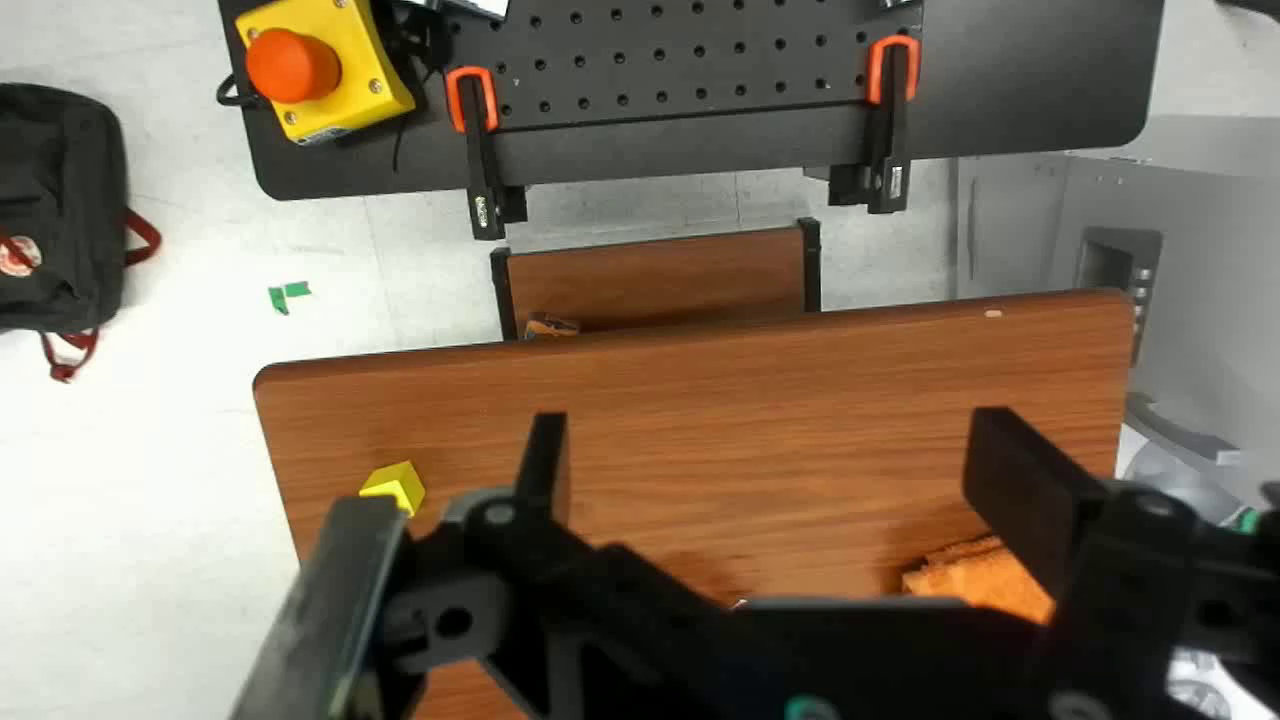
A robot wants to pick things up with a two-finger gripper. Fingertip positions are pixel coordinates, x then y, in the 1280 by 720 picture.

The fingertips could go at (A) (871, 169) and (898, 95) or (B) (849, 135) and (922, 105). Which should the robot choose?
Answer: B

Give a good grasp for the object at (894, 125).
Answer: [[854, 128], [918, 129]]

